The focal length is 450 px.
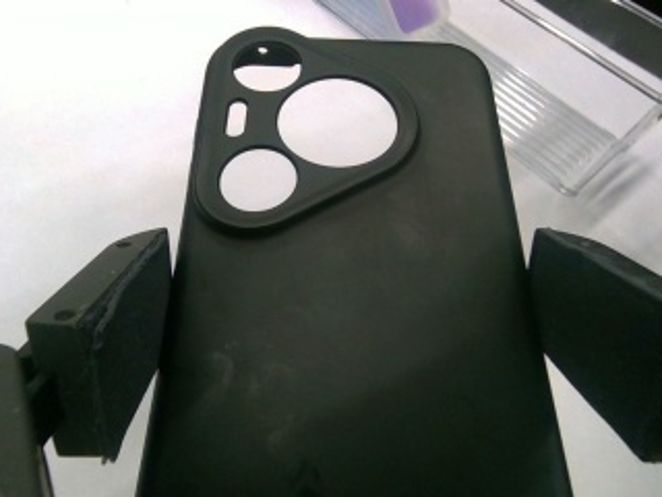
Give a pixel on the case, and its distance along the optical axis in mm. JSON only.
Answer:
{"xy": [350, 257], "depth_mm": 96}

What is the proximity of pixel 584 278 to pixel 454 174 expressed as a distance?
35 millimetres

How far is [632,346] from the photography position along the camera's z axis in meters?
0.075

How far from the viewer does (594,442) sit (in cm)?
19.3

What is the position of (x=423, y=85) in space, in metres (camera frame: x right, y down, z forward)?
(0.023, -0.042, 0.117)

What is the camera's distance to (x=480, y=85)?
4.64 inches

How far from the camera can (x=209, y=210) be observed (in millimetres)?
96

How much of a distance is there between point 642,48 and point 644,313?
1.011 feet

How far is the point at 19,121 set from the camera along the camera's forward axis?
21.1 cm

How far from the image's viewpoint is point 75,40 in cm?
25.6

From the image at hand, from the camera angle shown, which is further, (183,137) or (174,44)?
(174,44)

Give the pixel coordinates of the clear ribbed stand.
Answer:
[578, 114]

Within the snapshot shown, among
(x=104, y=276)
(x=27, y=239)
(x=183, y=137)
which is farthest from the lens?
(x=183, y=137)

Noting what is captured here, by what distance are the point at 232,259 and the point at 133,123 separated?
0.172 m

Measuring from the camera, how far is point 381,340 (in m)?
0.090

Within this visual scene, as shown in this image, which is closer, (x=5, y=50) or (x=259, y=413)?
(x=259, y=413)

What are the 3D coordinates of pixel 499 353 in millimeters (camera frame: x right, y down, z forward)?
(33, 21, 90)

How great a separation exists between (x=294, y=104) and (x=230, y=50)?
0.158 meters

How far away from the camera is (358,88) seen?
0.299 metres
